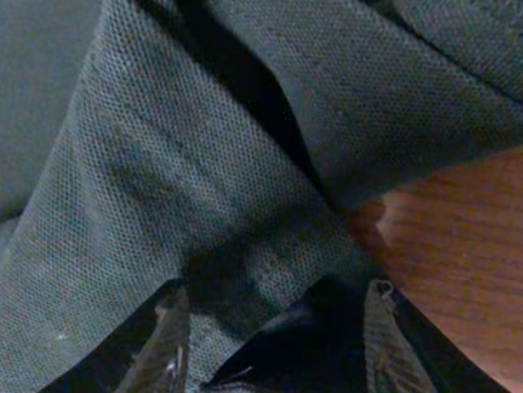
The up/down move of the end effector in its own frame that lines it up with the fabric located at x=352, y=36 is 2.2 in up.
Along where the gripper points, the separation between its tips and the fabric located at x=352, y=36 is 0.4 in.
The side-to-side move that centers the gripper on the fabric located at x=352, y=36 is 0.5 in right.
